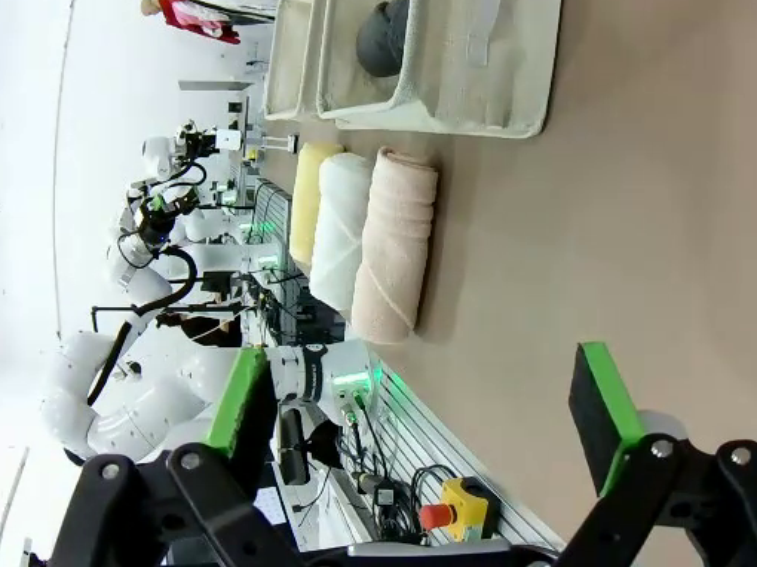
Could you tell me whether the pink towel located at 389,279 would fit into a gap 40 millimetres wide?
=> no
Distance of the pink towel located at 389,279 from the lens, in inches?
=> roughly 22.5 inches
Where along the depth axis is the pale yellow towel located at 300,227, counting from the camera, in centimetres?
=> roughly 90.5 centimetres
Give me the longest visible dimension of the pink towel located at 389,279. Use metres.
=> roughly 0.206 metres
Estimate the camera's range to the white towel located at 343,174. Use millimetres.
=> roughly 703 millimetres
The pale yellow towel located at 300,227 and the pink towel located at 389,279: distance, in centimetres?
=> roughly 38.2 centimetres
